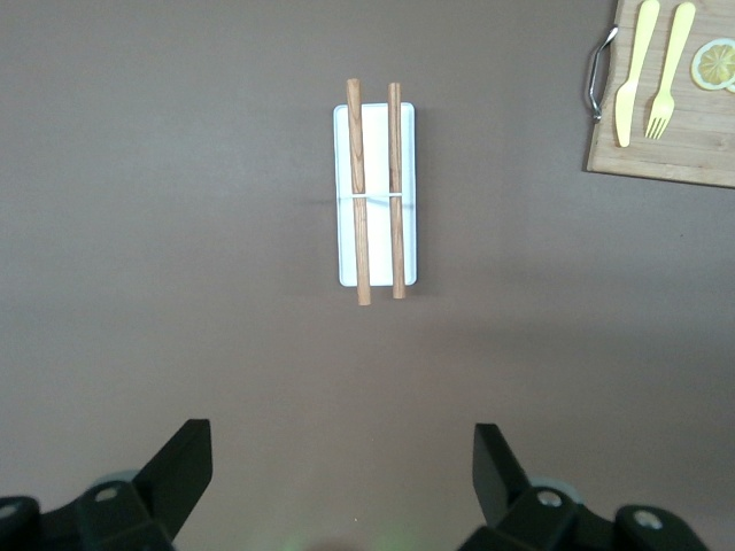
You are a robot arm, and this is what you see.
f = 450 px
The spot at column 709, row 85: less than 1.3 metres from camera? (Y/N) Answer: Y
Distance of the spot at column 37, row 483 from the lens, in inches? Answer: About 27.2 inches from the camera.
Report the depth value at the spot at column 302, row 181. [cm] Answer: Around 60.6 centimetres.
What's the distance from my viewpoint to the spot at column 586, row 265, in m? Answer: About 0.609 metres from the camera.
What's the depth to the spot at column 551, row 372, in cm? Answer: About 63.4 centimetres from the camera.
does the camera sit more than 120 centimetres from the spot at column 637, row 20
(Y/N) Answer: N
